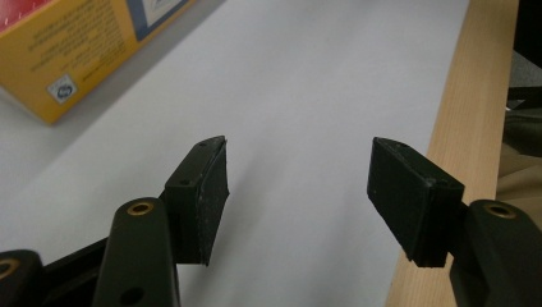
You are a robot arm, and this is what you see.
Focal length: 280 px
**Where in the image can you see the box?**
(x=78, y=58)

